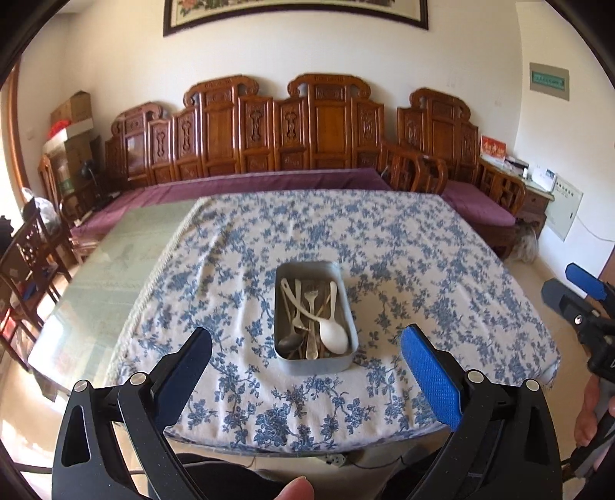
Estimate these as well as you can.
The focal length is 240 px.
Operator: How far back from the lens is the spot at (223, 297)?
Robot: The distance from the camera to the spot at (223, 297) comes out to 459 mm.
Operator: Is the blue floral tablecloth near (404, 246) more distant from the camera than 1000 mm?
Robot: No
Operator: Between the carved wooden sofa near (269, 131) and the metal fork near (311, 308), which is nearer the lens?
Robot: Checking the metal fork near (311, 308) against the carved wooden sofa near (269, 131), the one with less depth is the metal fork.
